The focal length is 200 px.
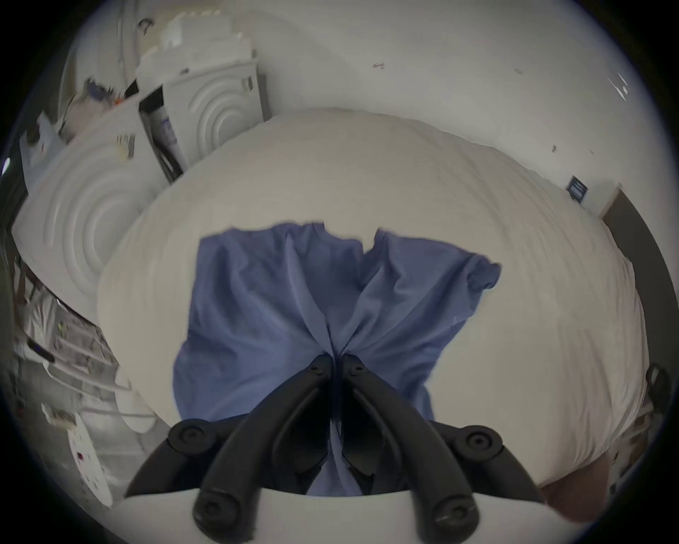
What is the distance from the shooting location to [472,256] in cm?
23.3

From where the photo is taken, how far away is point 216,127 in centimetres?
58.6

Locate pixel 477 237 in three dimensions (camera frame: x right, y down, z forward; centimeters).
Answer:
(23.7, -6.0, 29.0)

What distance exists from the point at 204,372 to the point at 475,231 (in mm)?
449

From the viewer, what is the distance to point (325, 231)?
0.917ft

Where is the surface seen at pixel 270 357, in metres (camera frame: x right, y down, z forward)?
(-0.069, 0.084, 0.180)

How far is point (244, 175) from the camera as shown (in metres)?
0.40

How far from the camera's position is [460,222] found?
1.014ft

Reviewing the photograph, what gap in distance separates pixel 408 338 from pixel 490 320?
0.13 m

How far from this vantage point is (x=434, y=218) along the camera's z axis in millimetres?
310

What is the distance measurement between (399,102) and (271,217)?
0.90m

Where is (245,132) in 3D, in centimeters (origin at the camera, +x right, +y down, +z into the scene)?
(-35.9, -53.1, 58.6)

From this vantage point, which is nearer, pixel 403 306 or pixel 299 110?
pixel 403 306

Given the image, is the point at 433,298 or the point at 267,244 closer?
the point at 433,298

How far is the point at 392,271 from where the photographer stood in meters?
0.22

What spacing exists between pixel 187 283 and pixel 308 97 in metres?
1.08

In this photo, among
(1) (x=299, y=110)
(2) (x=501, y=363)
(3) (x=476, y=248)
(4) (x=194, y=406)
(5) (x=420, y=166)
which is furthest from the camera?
(1) (x=299, y=110)

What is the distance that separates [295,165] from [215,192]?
192 millimetres

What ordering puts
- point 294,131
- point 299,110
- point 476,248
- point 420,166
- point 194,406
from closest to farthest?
point 194,406
point 476,248
point 420,166
point 294,131
point 299,110

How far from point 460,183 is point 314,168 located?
0.34m

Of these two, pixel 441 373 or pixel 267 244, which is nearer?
pixel 441 373

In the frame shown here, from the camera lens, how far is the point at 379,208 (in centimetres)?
32.0

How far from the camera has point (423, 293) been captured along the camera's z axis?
19.9 cm
